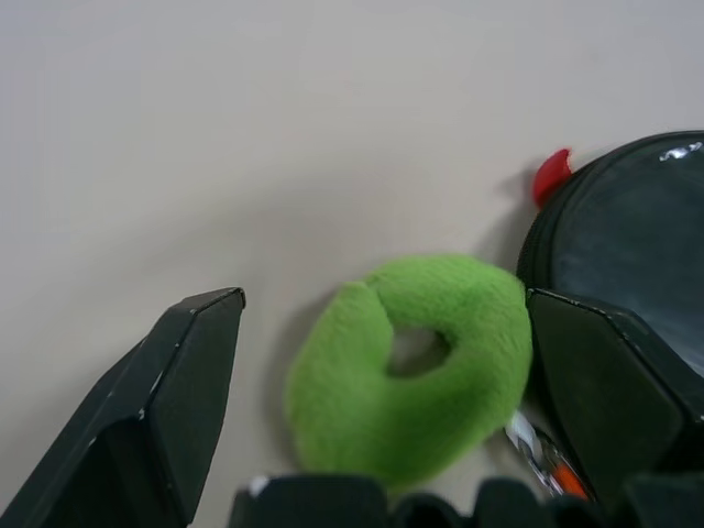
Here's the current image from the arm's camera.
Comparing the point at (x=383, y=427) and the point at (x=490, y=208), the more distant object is the point at (x=490, y=208).
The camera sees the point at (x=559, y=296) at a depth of nine centimetres.
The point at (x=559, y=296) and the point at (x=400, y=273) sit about four centimetres from each other.
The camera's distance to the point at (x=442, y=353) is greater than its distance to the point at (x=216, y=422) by four centimetres.
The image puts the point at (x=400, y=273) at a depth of eleven centimetres.
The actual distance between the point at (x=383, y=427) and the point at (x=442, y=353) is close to three centimetres.
